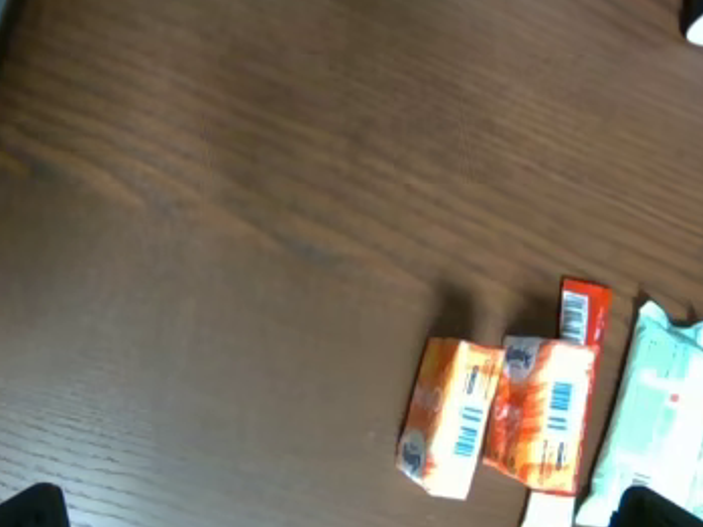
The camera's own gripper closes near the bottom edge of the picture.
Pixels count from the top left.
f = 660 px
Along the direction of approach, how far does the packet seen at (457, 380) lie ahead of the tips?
Looks like 0.192 m.
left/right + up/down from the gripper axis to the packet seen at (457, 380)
Go 0.059 m right and 0.105 m down.
